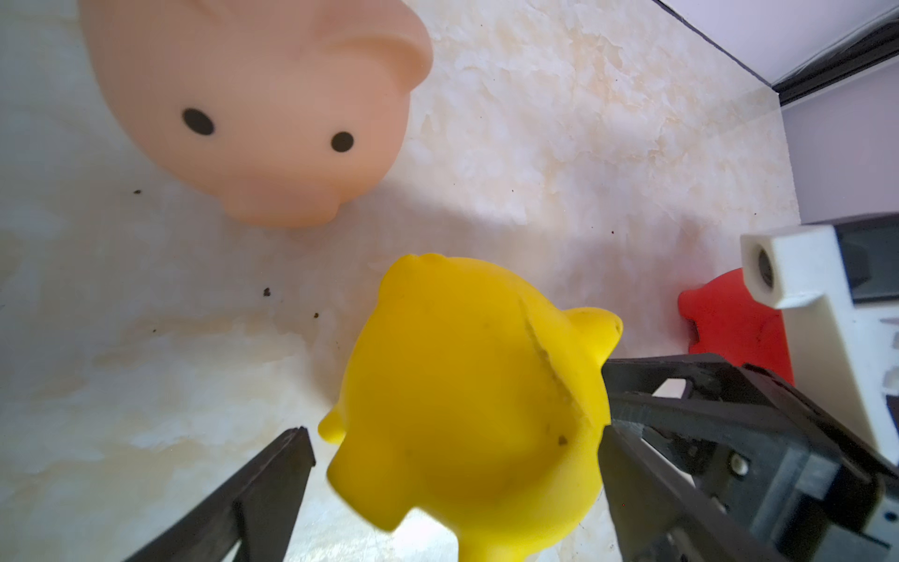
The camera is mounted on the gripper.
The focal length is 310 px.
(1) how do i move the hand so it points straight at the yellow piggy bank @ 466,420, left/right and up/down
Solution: Right: 0.4 centimetres, up: 0.6 centimetres.
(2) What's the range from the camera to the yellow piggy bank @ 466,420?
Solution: Around 9.6 centimetres.
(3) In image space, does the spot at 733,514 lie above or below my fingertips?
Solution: Below.
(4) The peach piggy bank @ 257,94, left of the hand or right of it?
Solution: Left.
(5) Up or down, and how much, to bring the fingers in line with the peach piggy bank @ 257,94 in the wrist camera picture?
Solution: Up: 8.9 centimetres.
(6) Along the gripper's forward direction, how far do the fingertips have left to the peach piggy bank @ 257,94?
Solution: Around 3.6 centimetres.
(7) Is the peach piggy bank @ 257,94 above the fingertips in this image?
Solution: Yes.
